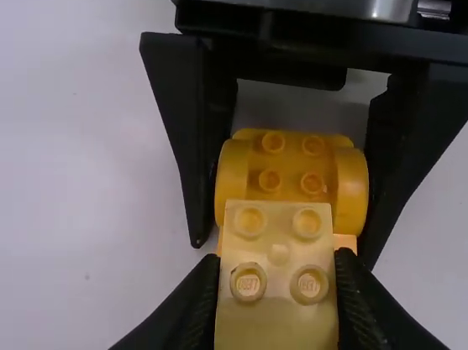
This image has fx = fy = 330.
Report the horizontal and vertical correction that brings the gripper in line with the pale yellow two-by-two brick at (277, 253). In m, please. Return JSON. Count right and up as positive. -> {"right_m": 0.000, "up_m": 0.006}
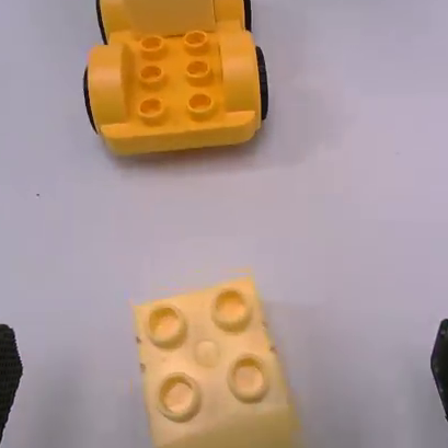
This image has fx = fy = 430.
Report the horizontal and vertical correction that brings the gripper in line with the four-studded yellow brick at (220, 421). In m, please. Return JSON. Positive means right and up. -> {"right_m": -0.001, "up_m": -0.012}
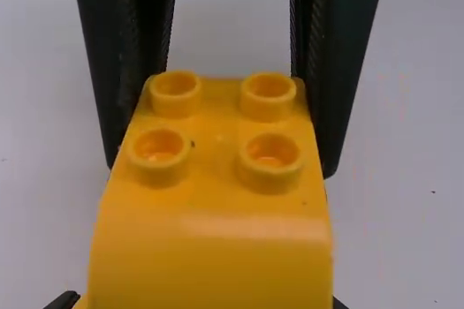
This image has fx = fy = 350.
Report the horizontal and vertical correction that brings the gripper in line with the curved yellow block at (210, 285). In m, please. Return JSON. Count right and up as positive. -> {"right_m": 0.002, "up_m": 0.041}
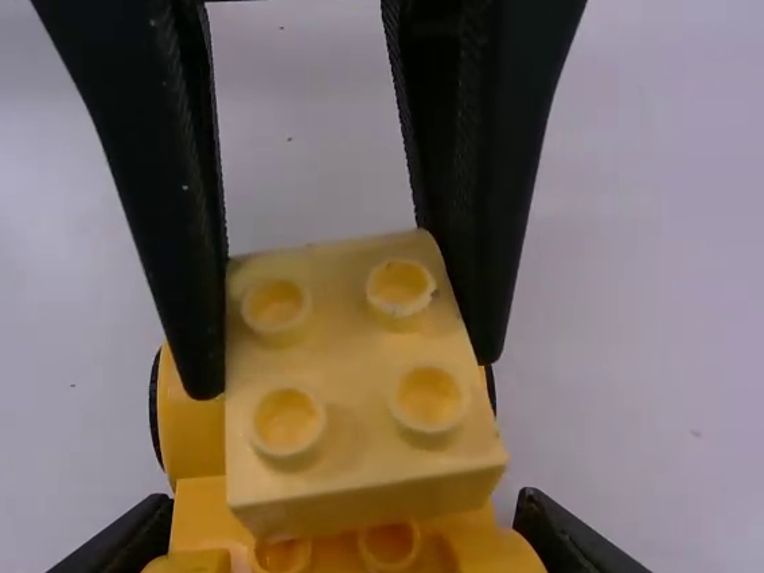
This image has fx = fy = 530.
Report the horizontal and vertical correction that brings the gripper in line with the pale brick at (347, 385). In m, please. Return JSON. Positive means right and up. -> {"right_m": 0.000, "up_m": 0.035}
